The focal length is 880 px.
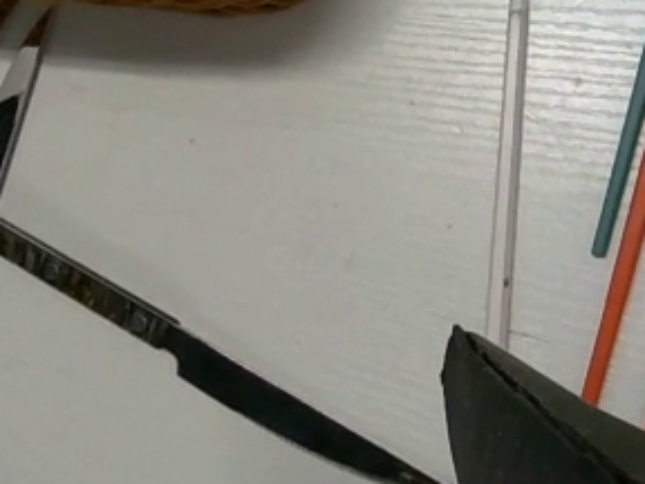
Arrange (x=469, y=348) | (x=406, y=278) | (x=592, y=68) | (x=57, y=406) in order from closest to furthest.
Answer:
(x=469, y=348) → (x=592, y=68) → (x=406, y=278) → (x=57, y=406)

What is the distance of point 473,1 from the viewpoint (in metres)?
0.293

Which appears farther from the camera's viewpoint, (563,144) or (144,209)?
(144,209)

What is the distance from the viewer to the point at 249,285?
0.322 metres

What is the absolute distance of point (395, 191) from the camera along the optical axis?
0.302m

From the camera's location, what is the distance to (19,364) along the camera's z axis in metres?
0.363

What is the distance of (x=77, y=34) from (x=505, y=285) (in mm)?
201

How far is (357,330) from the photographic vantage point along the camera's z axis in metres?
0.305

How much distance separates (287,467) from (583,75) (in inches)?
6.50

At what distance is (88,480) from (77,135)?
14.1cm

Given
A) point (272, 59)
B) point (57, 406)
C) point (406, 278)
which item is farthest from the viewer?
point (57, 406)

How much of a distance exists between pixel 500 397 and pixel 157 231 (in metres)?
0.236

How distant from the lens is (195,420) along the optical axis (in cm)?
32.8

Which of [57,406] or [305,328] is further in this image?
[57,406]

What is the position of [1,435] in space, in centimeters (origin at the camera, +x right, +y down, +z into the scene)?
(-13.9, 8.4, 36.6)

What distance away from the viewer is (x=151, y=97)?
1.123ft

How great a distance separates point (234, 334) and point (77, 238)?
3.24 inches

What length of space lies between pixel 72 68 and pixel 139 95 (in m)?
0.037

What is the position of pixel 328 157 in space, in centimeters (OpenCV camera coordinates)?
(0.1, -3.0, 31.1)

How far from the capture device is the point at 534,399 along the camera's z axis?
0.112m

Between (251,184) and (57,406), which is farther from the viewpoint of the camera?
(57,406)

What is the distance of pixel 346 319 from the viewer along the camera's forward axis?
1.007ft

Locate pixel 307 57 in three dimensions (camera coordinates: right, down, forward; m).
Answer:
(-0.006, -0.066, 0.316)
